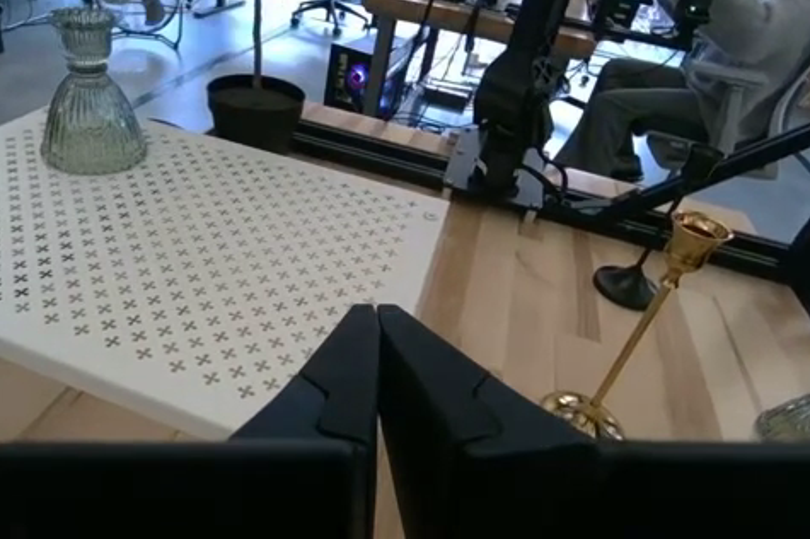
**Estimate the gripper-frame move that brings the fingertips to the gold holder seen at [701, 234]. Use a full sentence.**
Measured from the fingertips in the gripper's own frame, the gold holder seen at [701, 234] lies 211 millimetres right, 53 millimetres down and 210 millimetres forward.

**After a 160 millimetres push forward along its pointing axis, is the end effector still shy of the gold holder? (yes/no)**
Yes

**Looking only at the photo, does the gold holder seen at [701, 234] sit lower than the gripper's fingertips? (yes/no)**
No.

